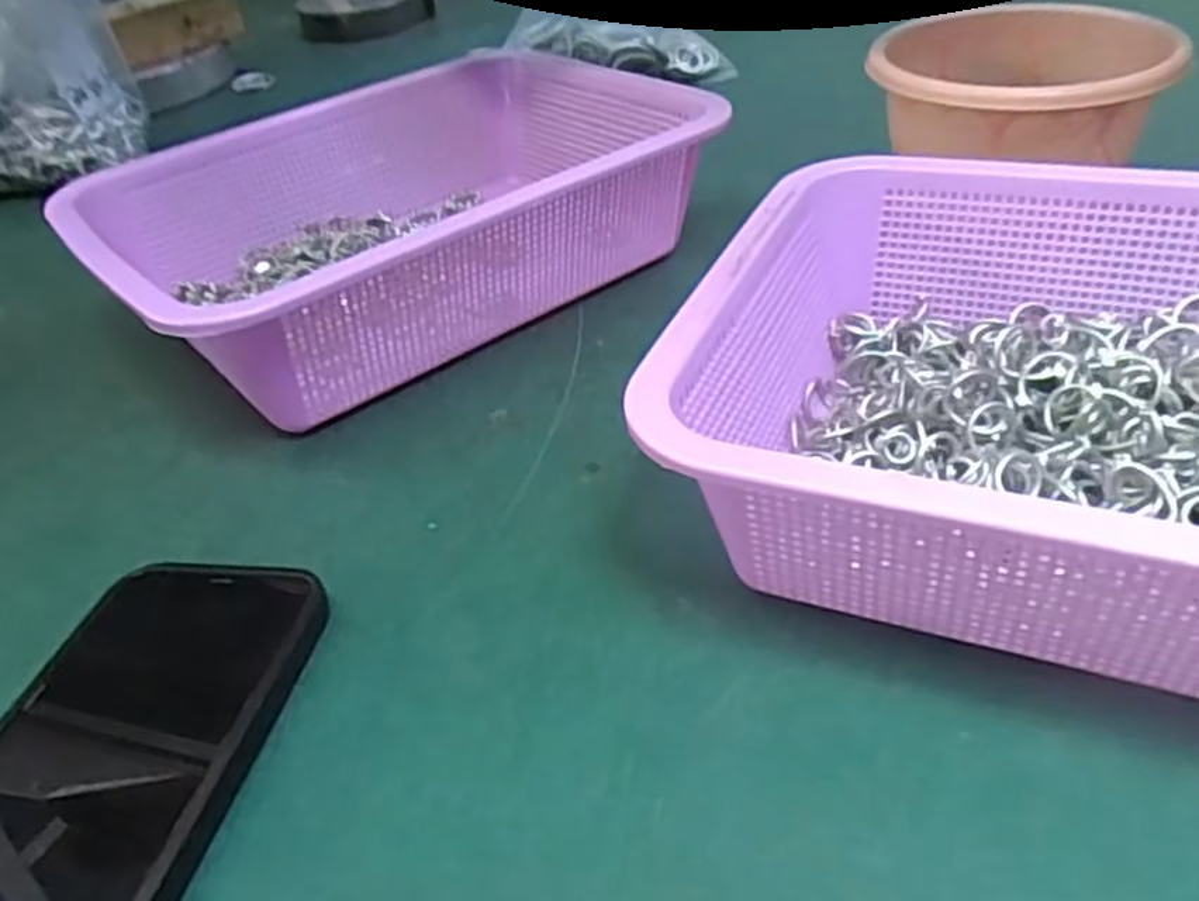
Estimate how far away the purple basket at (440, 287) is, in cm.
49.2
